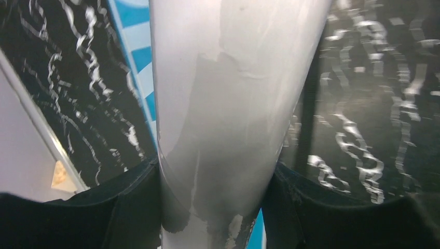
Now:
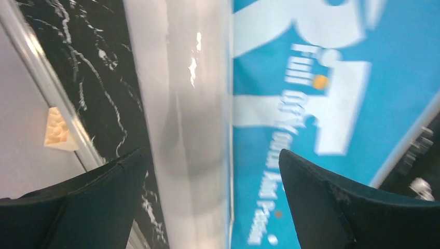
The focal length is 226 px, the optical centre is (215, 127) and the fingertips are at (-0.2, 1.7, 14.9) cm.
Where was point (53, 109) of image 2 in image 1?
[58, 162]
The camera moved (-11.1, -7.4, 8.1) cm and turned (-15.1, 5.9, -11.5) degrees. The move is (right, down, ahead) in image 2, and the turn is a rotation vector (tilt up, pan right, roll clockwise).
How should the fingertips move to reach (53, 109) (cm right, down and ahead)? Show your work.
Match in image 1: (58, 162)
Lens distortion: small
Corrected for the turn = (58, 162) rotated by (15.1, -5.9, 11.5) degrees = (20, 65)
Disparity in y = 65 - 109 = -44 px
Pixels from centre = 65 - 127 = -62 px
Depth = (focal length · move down - pixels from centre · move ahead) / disparity = (226 · (-7.4) - (-62) · 8.1) / (-44) = (-1672.4 - (-502.2)) / (-44) = -1170.2 / (-44) = 26.6 cm
Right of the camera ≈ -19.4 cm
Down from the camera ≈ -2.1 cm
From the fingertips = (right, down, depth) - fingertips = (-19.4, -2.1, 26.6) - (-0.2, 1.7, 14.9) = (-19.2, -3.8, 11.7) cm
Would closing now pinch that exact spot? no
